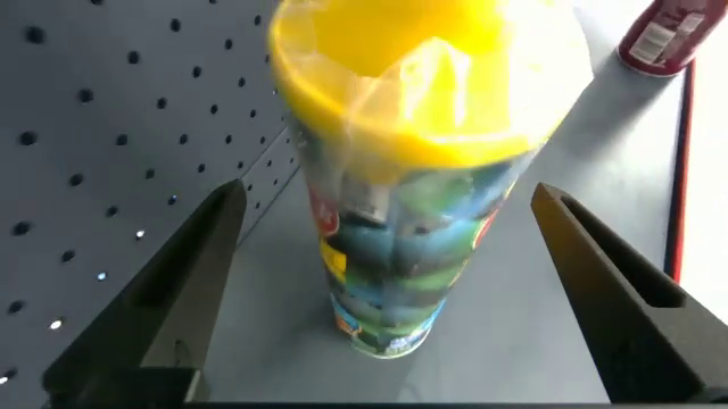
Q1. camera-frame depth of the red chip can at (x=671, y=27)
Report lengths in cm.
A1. Depth: 34.3 centimetres.

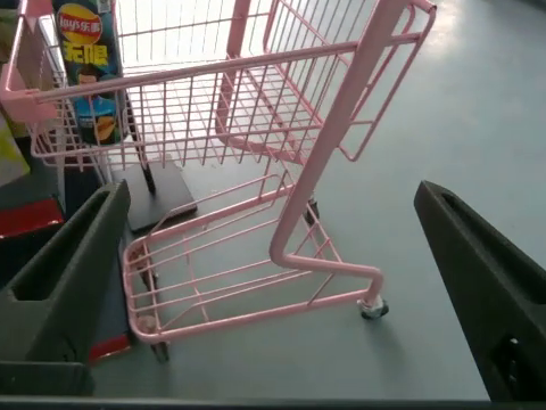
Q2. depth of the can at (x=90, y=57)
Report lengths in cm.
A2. Depth: 39.4 centimetres.

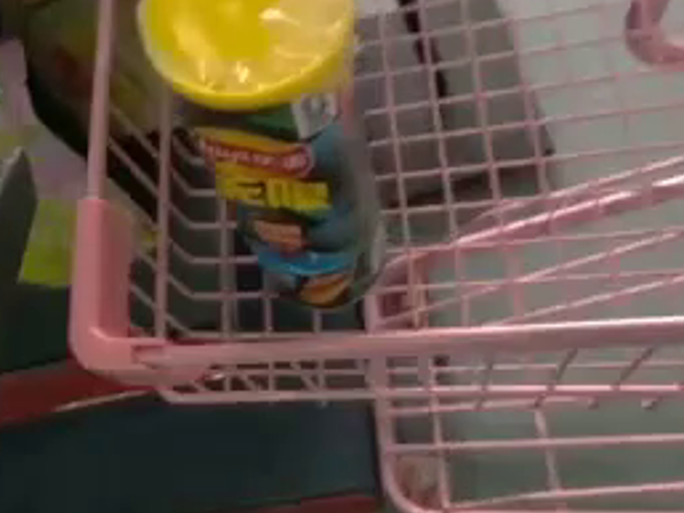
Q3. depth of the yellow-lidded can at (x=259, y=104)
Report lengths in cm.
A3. Depth: 26.2 centimetres.

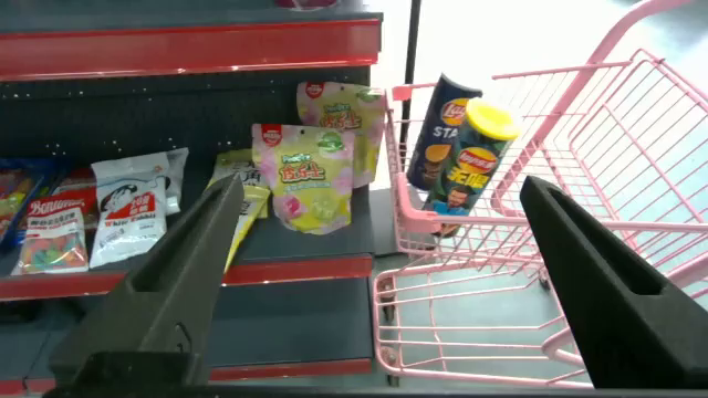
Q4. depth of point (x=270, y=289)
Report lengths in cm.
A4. Depth: 101.6 centimetres.

